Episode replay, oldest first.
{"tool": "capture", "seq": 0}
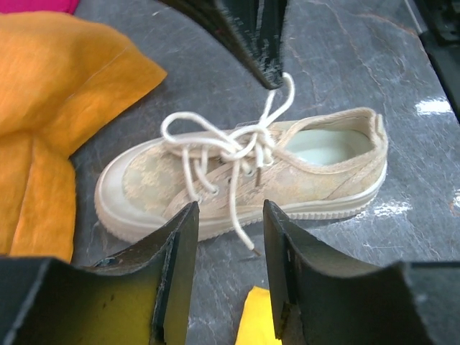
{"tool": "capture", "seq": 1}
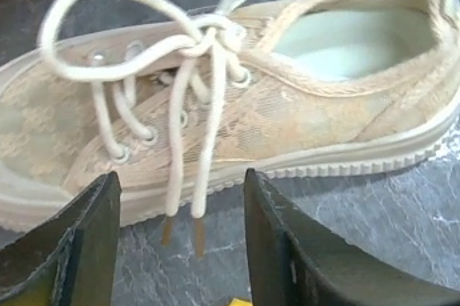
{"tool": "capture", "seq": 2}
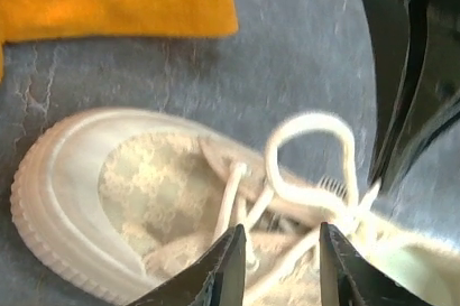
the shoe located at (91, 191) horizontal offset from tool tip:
0.079 m to the left
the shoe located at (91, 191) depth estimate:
0.182 m
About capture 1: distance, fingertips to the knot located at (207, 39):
0.072 m
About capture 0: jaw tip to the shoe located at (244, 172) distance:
0.061 m
